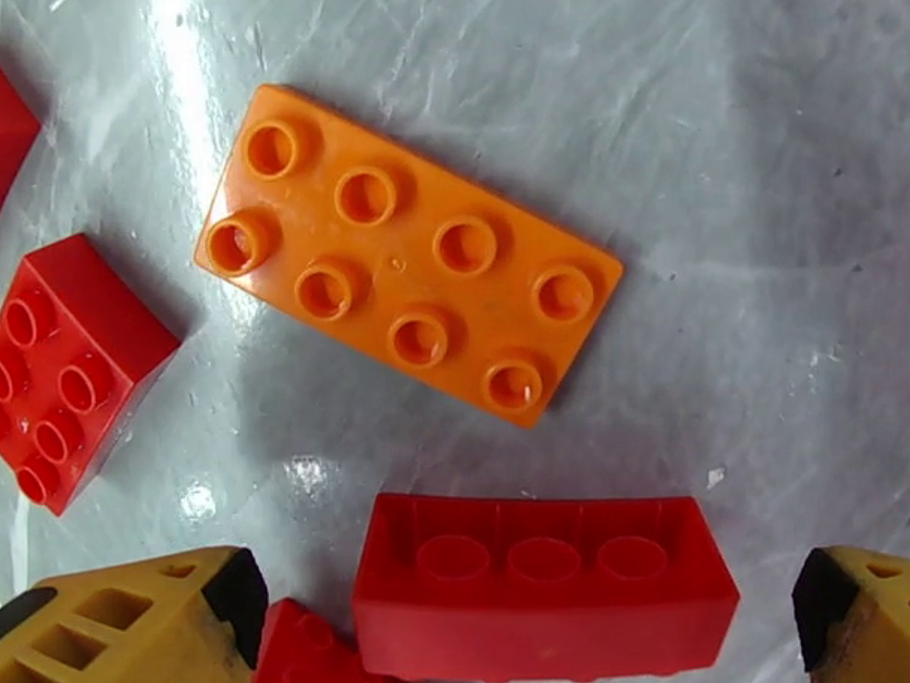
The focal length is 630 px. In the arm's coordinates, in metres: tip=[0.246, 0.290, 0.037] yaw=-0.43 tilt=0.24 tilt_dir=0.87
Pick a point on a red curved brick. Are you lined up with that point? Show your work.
Red curved brick: at (547, 588)
Where the gripper would land: (540, 589)
Error right in the picture: about 0.002 m
Error up in the picture: about -0.001 m
Picture right, in the arm's axes = (cos(yaw), sin(yaw)) = (cos(-0.43), sin(-0.43)) = (0.909, -0.417)
Picture up, in the arm's axes = (-sin(yaw), cos(yaw)) = (0.417, 0.909)
Move = error right * picture right + error up * picture up = 0.002 * (0.909, -0.417) + (-0.001) * (0.417, 0.909) = (0.001, -0.002) m
Goal = tip + move = (0.246, 0.290) + (0.001, -0.002) = (0.247, 0.288) m
Distance to move = sqrt(0.001^2 + (-0.002)^2) = 0.002 m
Lined up (within 0.02 m)? 0.002 < 0.02, so yes
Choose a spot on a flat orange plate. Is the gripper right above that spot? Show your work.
Flat orange plate: at (404, 257)
Where the gripper would land: (540, 589)
Error right in the picture: about -0.018 m
Error up in the picture: about 0.050 m
Picture right, in the arm's axes = (cos(yaw), sin(yaw)) = (cos(-0.43), sin(-0.43)) = (0.909, -0.417)
Picture up, in the arm's axes = (-sin(yaw), cos(yaw)) = (0.417, 0.909)
Move = error right * picture right + error up * picture up = -0.018 * (0.909, -0.417) + 0.050 * (0.417, 0.909) = (0.004, 0.053) m
Goal = tip + move = (0.246, 0.290) + (0.004, 0.053) = (0.250, 0.343) m
Distance to move = sqrt(0.004^2 + 0.053^2) = 0.053 m
Lined up (within 0.02 m)? 0.053 >= 0.02, so no
